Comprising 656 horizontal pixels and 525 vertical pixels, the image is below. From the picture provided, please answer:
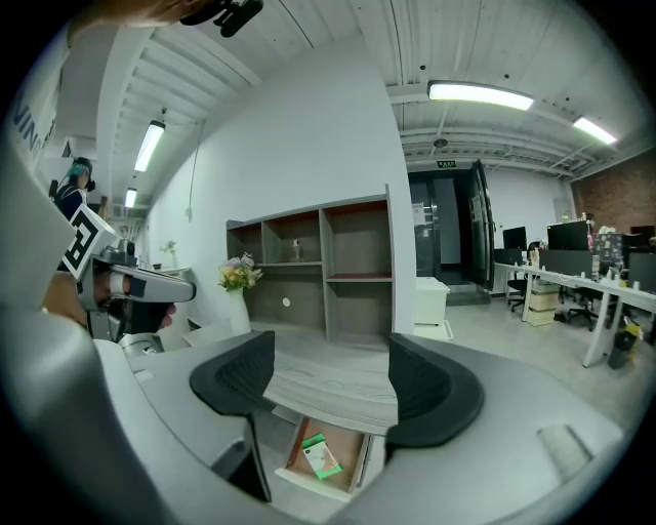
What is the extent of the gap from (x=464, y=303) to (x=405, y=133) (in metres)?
3.177

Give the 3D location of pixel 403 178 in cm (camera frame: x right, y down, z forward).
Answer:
(30.4, -33.2, 56.6)

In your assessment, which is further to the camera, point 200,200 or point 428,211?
point 428,211

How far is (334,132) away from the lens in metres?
0.660

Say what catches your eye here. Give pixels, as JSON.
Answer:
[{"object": "box", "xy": [320, 456]}, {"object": "drawer", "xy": [347, 452]}]

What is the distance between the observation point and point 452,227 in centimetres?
266.5

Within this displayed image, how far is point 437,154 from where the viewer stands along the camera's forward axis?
2.162m

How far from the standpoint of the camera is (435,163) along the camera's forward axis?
2.093m

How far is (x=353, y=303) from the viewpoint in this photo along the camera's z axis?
0.671 m

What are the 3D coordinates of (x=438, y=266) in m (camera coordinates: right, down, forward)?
(2.214, 0.150, 2.792)

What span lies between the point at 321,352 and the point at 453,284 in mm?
3410

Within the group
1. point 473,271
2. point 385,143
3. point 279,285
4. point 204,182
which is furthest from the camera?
point 473,271

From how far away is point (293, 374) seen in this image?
1.338 feet

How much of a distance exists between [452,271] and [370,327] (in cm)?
314.4

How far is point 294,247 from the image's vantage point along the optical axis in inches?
26.92

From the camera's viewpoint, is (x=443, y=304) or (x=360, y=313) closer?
(x=360, y=313)

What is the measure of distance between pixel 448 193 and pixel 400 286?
3.339m

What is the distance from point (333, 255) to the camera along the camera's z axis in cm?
66.7
